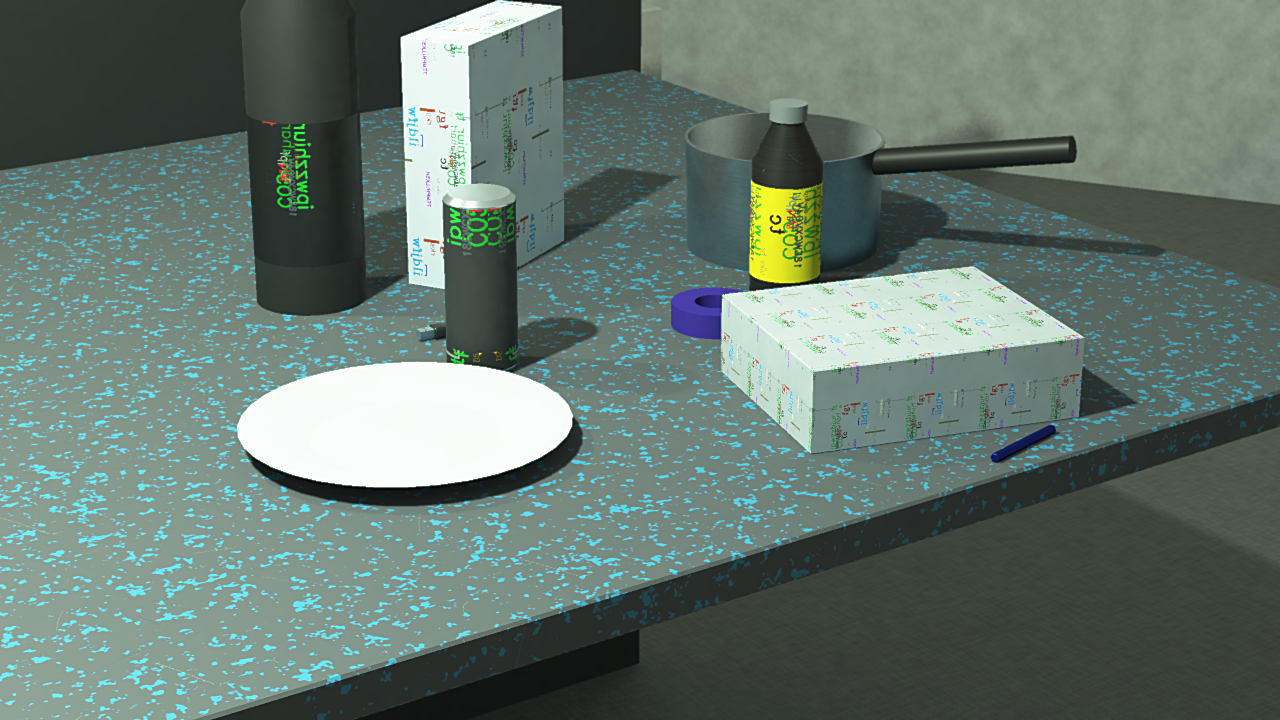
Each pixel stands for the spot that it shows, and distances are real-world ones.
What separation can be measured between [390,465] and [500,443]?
0.08 m

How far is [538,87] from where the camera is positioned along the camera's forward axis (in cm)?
193.9

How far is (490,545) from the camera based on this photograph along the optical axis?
1.44 metres

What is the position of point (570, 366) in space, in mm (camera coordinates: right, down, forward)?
(-52, 5, 1737)

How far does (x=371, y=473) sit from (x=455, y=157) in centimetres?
40.3

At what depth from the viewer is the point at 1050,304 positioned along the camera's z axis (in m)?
1.87

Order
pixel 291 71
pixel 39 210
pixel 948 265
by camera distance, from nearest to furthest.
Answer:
pixel 291 71 < pixel 948 265 < pixel 39 210

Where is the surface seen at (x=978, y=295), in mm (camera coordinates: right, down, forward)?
(246, -47, 1705)

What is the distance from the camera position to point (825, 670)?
2.88 metres

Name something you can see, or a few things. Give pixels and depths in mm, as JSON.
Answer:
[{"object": "plate", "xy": [404, 424], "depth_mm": 1618}, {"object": "box", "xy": [899, 358], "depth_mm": 1581}]

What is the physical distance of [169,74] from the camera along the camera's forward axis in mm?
2302

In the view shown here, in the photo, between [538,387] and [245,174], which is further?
[245,174]

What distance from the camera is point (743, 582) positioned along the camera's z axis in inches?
56.65

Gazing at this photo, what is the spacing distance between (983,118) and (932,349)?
11.270ft

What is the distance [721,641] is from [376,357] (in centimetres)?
128.1

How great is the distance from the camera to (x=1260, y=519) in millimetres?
3301

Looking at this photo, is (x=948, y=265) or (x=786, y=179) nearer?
(x=786, y=179)

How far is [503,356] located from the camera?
1.71 meters
